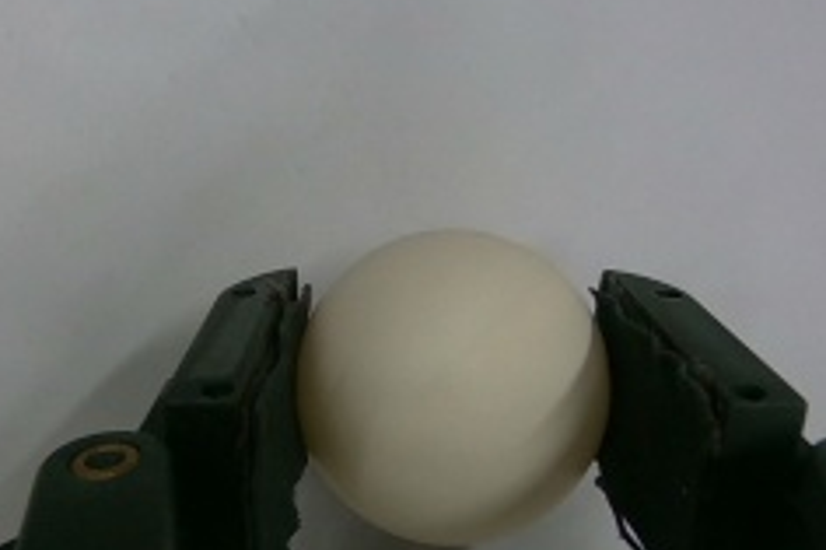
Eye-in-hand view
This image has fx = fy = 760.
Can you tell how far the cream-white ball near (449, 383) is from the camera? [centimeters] 7 centimeters
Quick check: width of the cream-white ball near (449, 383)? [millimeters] 33 millimeters
